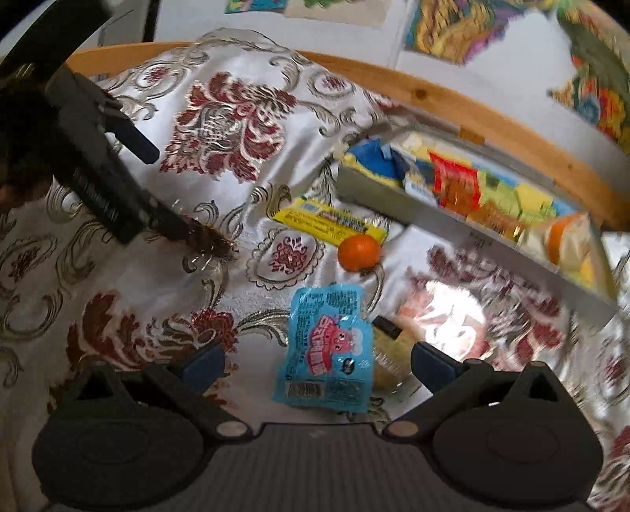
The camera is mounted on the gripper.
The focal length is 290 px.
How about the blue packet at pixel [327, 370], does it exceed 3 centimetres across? Yes.
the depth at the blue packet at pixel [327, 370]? 18.4 centimetres.
